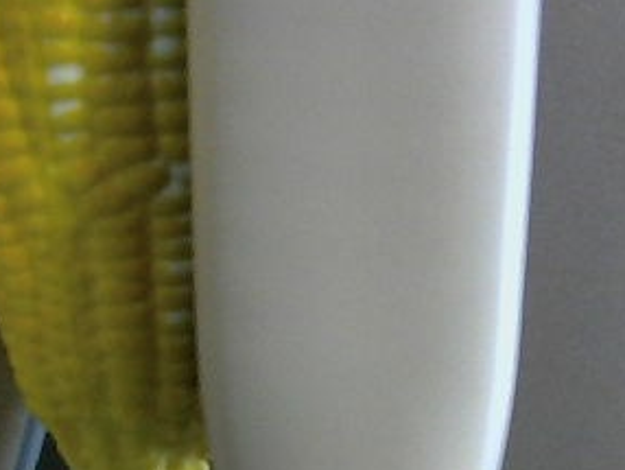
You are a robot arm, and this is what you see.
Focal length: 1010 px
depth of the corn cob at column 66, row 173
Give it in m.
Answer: 0.120 m, roughly.
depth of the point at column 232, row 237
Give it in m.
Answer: 0.103 m, roughly.
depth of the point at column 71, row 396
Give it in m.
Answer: 0.130 m, roughly.
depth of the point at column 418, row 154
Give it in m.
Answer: 0.099 m, roughly.
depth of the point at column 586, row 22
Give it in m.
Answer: 0.201 m, roughly.
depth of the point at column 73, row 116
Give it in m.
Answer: 0.118 m, roughly.
